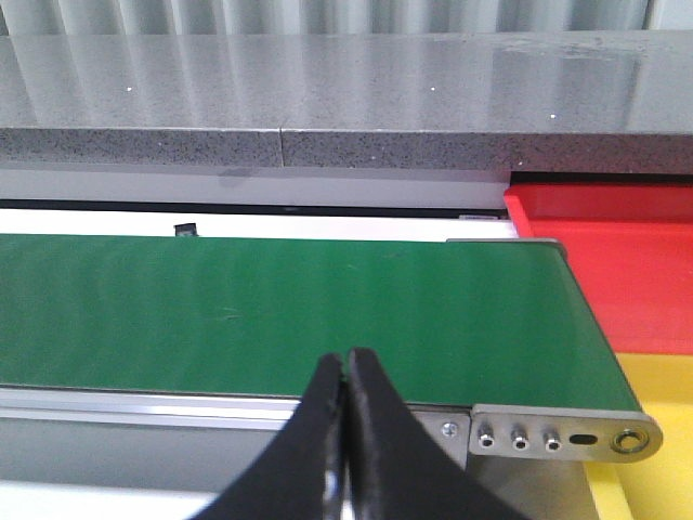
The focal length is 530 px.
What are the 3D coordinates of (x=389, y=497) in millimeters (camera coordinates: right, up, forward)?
(6, -30, 64)

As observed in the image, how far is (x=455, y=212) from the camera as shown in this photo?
555 millimetres

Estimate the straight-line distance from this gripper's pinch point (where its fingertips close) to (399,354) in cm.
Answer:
15.8

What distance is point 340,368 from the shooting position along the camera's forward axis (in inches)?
4.07

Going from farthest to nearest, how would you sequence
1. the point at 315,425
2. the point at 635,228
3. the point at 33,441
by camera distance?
the point at 635,228 → the point at 33,441 → the point at 315,425

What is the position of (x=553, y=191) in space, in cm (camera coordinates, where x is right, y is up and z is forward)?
(20.3, 5.4, 51.5)

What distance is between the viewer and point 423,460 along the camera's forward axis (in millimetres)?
73

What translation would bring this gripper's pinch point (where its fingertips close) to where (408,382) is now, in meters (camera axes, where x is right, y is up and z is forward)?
(0.028, -0.032, 0.136)

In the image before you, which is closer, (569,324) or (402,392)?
(402,392)

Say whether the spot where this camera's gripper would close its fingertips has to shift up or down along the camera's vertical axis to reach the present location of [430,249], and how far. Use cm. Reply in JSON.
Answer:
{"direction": "up", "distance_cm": 3.1}

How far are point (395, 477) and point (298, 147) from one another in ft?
1.533

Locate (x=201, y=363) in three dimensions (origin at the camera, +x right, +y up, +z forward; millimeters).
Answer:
(-71, -58, 269)

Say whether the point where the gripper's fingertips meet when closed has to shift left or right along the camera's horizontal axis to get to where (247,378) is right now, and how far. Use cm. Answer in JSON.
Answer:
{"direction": "left", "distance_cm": 4.9}

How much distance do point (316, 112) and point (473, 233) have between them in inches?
8.06

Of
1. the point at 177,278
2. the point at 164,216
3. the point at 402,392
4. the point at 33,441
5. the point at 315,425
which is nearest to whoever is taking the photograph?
the point at 315,425

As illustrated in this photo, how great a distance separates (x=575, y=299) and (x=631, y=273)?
175mm

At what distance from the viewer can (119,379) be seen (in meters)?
0.261

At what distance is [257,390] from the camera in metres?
0.251

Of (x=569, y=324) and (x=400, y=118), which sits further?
(x=400, y=118)

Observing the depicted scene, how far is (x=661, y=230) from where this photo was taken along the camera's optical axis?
1.656ft

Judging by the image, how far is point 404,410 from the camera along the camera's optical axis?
0.088 m

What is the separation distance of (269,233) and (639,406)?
1.220 ft

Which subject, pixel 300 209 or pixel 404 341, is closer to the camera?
pixel 404 341

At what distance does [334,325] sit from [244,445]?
0.076 metres

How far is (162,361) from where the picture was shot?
271 millimetres

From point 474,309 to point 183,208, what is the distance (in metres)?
0.392

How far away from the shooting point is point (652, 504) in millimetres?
267
